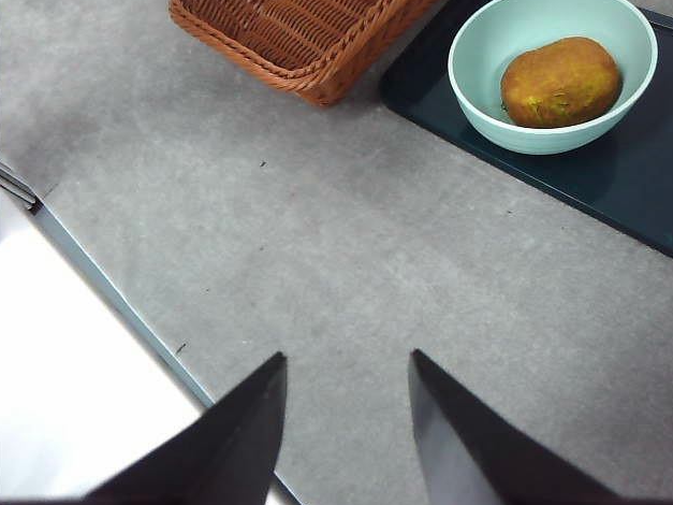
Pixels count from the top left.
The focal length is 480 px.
- more distant of the spot at pixel x=96, y=328 / the spot at pixel x=371, y=389: the spot at pixel x=96, y=328
- more distant of the spot at pixel x=115, y=192 / the spot at pixel x=198, y=446: the spot at pixel x=115, y=192
- the spot at pixel x=340, y=200 distance to camera: 36.5 cm
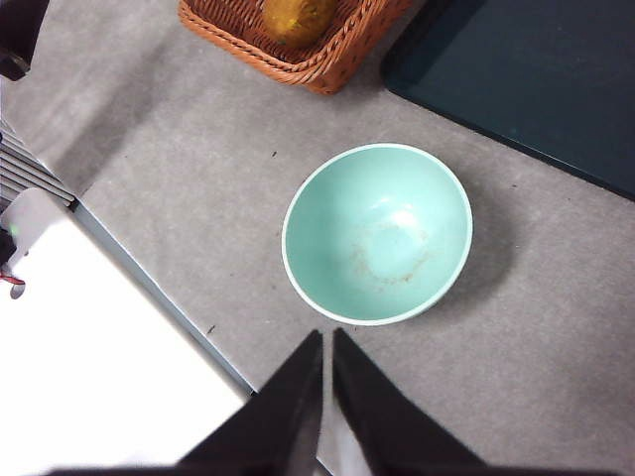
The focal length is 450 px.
- more distant of the spot at pixel x=493, y=395 / the spot at pixel x=111, y=429: the spot at pixel x=111, y=429
- more distant of the spot at pixel x=354, y=23 / the spot at pixel x=280, y=25: the spot at pixel x=280, y=25
- the spot at pixel x=3, y=237 distance to camera: 45.7 cm
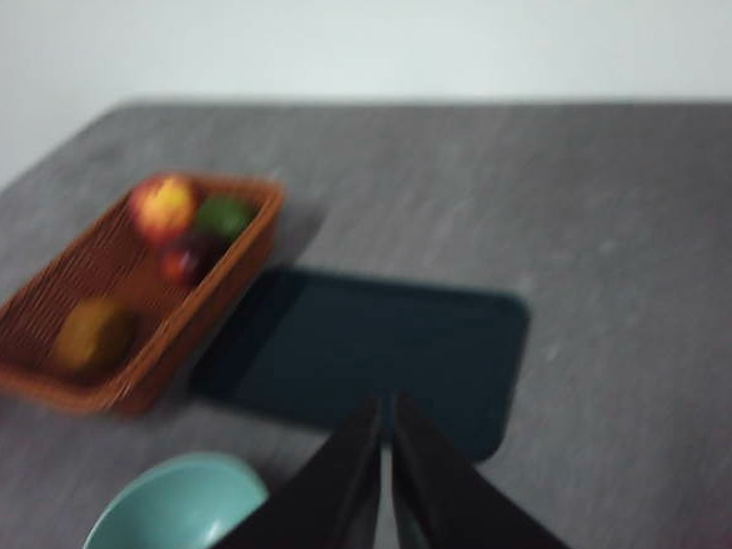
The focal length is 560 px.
- more distant of the spot at pixel x=310, y=18 / the spot at pixel x=119, y=109: the spot at pixel x=119, y=109
- more distant of the spot at pixel x=685, y=543 / the spot at pixel x=54, y=201: the spot at pixel x=54, y=201
- the spot at pixel x=464, y=180 distance to camera: 62.5 cm
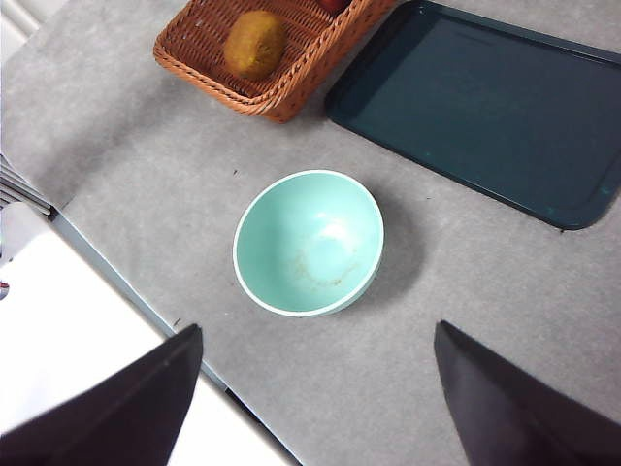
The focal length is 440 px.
- more distant of the spot at pixel x=543, y=449 / the spot at pixel x=562, y=355: the spot at pixel x=562, y=355
- more distant of the spot at pixel x=455, y=333 / the spot at pixel x=544, y=61: the spot at pixel x=544, y=61
- the spot at pixel x=270, y=424 distance to camera: 33.9 cm
